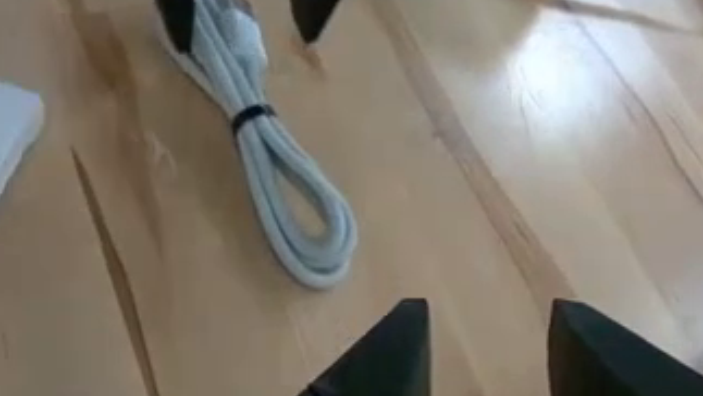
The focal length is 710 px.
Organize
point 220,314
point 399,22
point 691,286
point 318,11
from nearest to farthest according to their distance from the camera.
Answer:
point 220,314 < point 318,11 < point 691,286 < point 399,22

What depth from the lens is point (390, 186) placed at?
23.7cm

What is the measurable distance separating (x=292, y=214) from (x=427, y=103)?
7.5 centimetres

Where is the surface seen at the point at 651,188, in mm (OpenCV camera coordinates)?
(123, -4, 279)

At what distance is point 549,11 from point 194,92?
17.5cm

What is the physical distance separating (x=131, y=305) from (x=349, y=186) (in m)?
0.077

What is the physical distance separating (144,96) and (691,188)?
0.712 feet

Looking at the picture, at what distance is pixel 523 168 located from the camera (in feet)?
0.860

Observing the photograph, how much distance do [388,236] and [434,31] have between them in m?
0.103

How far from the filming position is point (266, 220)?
20.7cm

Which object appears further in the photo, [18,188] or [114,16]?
[114,16]

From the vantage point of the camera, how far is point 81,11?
0.236 m

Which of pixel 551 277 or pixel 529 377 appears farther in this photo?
pixel 551 277

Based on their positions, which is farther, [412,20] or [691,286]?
[412,20]

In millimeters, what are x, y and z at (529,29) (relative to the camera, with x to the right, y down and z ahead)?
(79, -75, 310)

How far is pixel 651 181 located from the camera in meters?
0.282

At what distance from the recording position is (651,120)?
0.997 feet

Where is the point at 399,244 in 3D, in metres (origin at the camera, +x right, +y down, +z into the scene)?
(0.016, 0.015, 0.226)

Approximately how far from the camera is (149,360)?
0.599 feet

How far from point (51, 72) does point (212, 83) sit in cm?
4.5

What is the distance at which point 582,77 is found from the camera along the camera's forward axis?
0.304 m

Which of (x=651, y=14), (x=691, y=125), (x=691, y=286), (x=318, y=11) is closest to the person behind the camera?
(x=318, y=11)

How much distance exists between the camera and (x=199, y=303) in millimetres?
194
